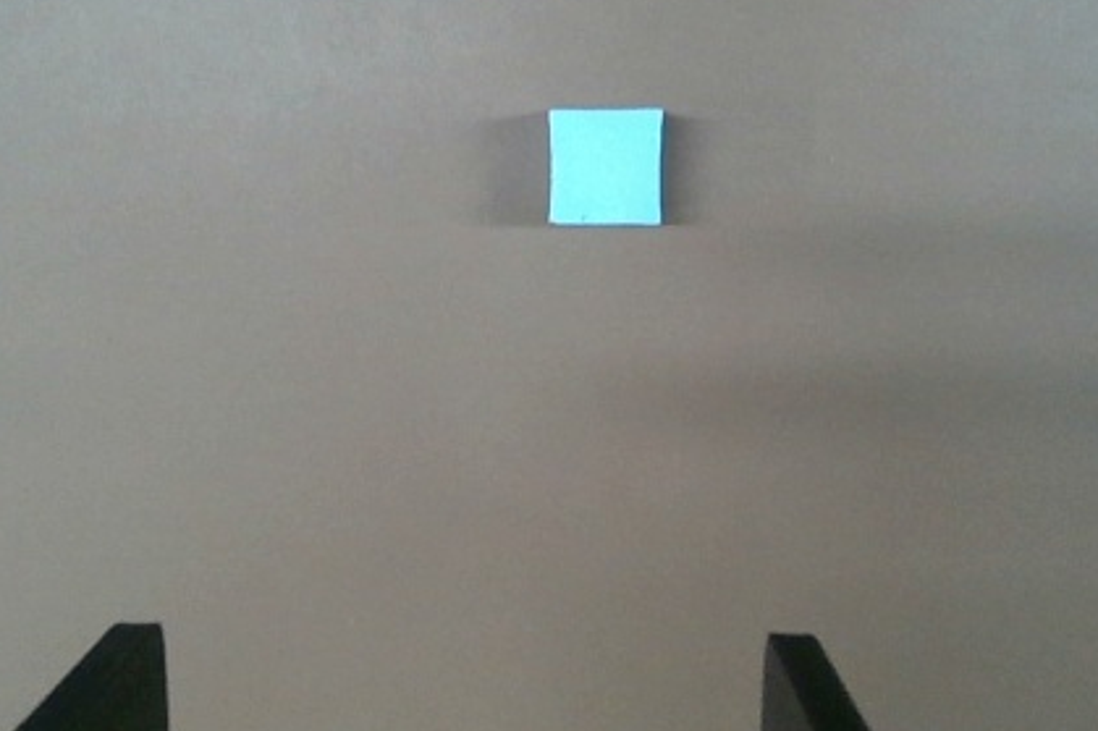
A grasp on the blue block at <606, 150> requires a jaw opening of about 5.7 cm.
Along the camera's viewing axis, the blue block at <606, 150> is 53.4 cm out.
